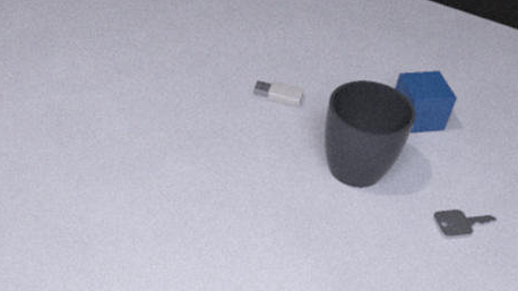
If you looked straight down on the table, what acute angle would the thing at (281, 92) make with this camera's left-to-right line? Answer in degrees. 15°.
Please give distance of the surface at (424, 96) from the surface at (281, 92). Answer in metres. 0.107m.
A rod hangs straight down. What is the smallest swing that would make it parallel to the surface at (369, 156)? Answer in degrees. 4°.
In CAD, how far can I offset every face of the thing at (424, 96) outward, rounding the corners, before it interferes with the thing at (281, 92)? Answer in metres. 0.069m.
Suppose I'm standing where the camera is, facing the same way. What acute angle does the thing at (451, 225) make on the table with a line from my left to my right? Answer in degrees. 13°.
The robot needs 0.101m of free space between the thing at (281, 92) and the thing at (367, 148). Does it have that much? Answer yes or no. No.
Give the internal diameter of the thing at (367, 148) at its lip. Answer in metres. 0.052m.
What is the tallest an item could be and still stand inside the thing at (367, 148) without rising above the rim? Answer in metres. 0.052m.
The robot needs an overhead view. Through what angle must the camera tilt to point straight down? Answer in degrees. 48°.
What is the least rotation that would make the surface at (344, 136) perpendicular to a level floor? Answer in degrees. 1°.
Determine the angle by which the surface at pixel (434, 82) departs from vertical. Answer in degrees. 90°.
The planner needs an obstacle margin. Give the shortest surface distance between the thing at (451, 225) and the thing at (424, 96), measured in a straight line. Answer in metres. 0.080m.
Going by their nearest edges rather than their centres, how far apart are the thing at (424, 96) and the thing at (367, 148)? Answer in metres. 0.030m.
